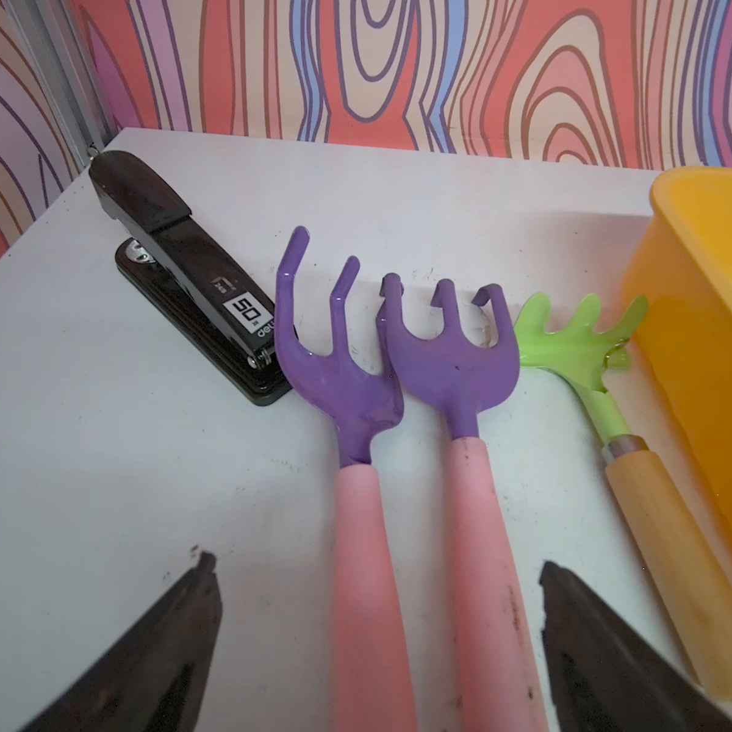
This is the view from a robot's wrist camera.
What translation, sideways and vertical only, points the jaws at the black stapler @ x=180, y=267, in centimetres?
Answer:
left 9.2, then up 3.7
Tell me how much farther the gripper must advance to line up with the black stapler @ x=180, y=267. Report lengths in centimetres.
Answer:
13.0
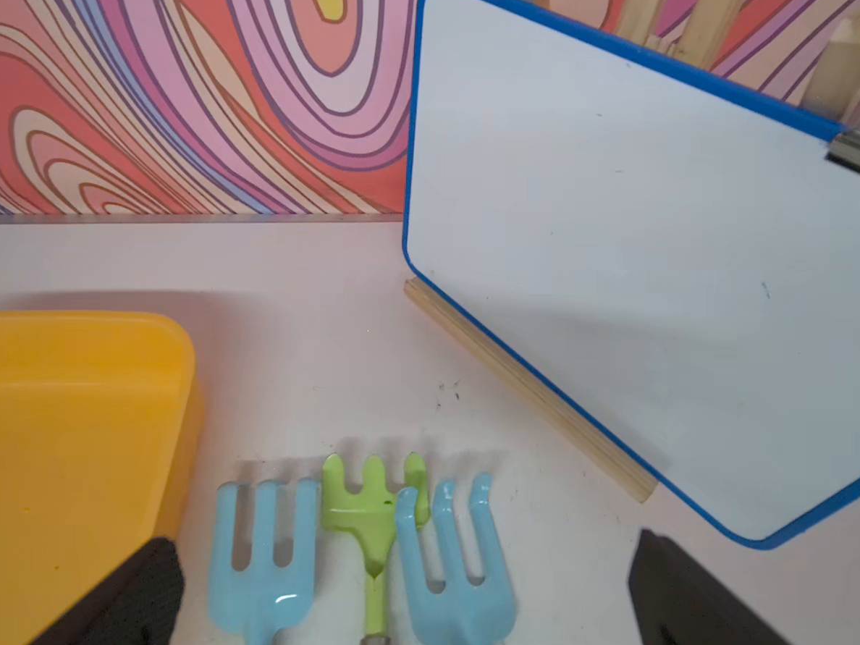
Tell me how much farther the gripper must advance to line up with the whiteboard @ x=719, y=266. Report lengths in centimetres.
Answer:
13.8
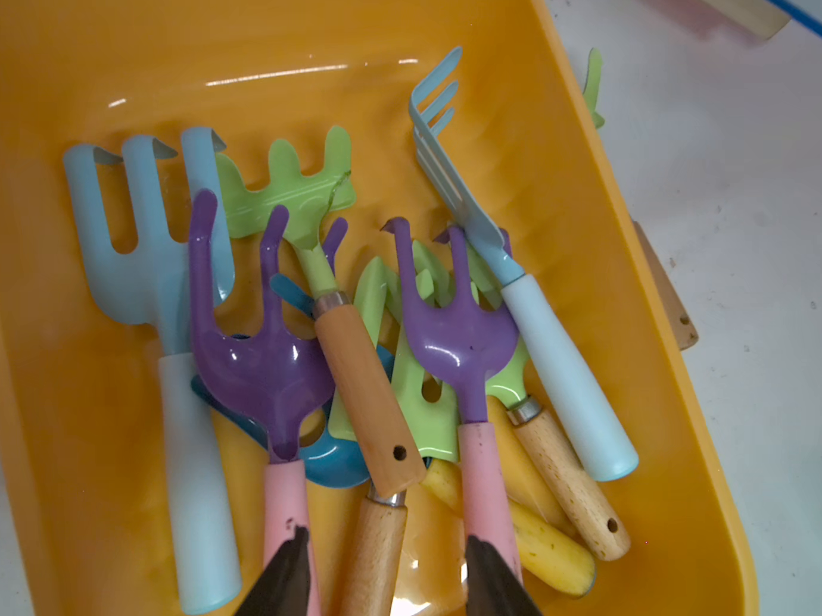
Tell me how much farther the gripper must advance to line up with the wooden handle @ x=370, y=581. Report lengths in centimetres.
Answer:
5.4
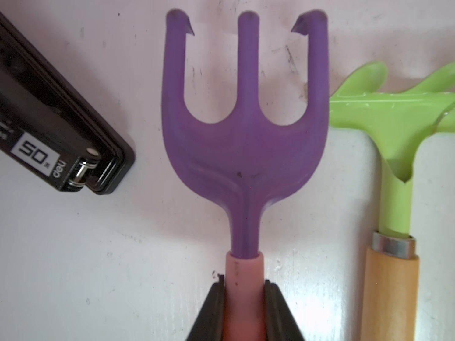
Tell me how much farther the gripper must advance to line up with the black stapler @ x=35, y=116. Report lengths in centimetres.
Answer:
4.2
